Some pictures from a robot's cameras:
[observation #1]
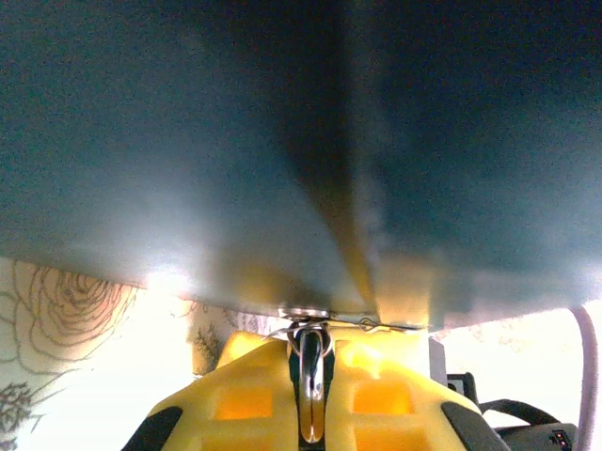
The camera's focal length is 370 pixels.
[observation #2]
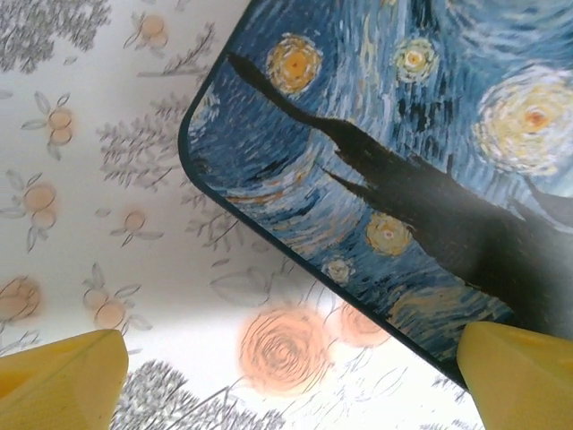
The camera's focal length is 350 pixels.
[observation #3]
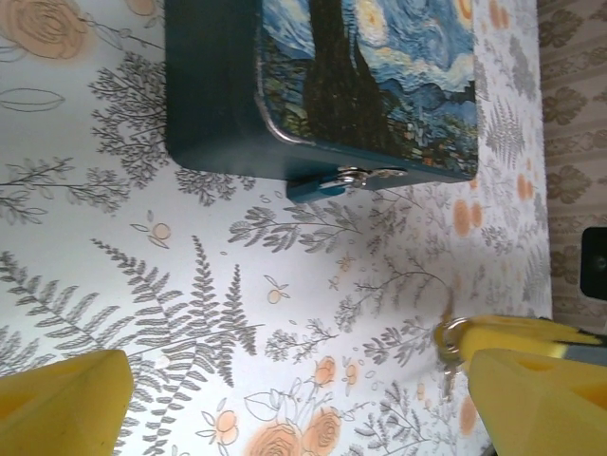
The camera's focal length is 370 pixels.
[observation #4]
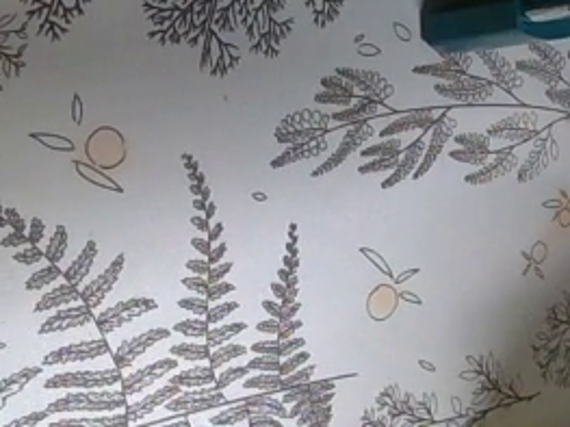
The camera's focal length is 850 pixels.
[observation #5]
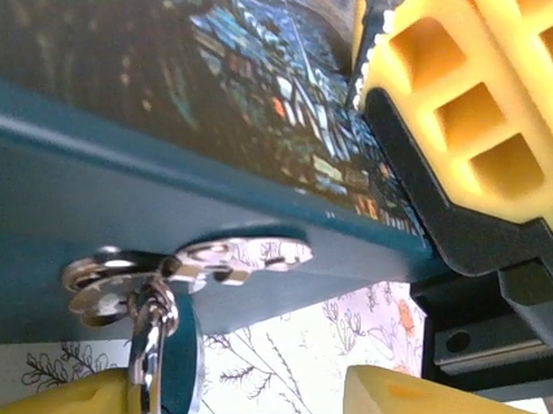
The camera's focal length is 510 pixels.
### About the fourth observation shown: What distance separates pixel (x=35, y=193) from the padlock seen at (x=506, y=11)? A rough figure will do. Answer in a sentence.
The vector from pixel (x=35, y=193) to the padlock seen at (x=506, y=11) has a length of 10 centimetres.

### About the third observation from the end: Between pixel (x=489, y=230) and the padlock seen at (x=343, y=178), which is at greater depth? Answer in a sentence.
Of pixel (x=489, y=230) and the padlock seen at (x=343, y=178), the one farther from the camera is pixel (x=489, y=230).

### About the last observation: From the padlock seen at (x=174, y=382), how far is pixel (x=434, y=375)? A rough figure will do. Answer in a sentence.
Pixel (x=434, y=375) lies at a distance from the padlock seen at (x=174, y=382) of about 6 centimetres.

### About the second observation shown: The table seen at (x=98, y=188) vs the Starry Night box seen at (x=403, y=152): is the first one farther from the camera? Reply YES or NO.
YES

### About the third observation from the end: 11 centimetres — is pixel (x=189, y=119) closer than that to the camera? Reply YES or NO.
NO

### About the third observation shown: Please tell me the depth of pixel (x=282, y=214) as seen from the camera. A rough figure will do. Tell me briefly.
Pixel (x=282, y=214) lies at roughly 22 centimetres from the camera.

